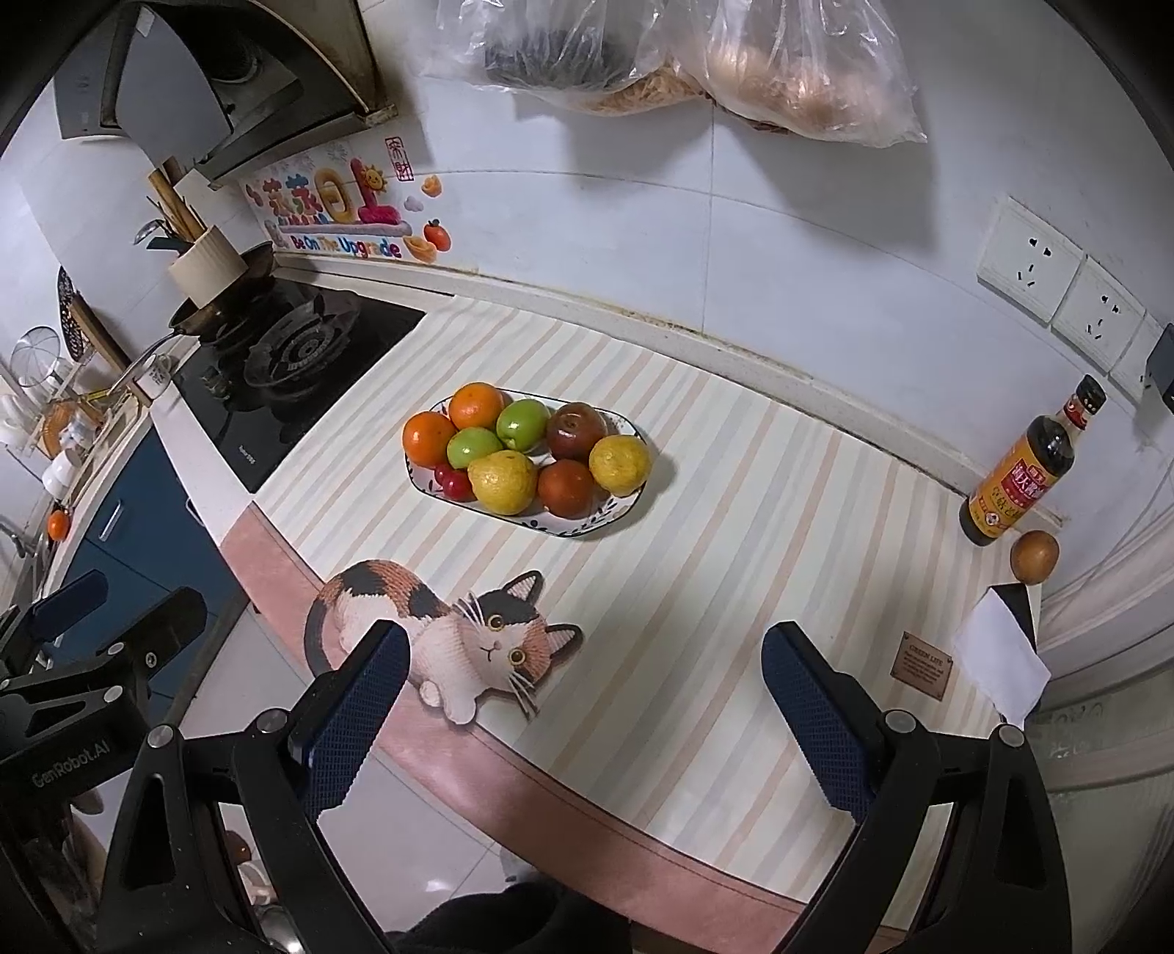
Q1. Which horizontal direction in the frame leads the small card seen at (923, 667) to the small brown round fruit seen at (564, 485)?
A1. left

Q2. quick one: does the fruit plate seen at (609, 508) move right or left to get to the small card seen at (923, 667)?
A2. right

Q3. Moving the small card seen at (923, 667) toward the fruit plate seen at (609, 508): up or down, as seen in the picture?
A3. up

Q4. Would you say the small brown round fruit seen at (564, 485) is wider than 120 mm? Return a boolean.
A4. false

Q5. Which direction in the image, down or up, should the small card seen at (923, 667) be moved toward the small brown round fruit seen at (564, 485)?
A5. up

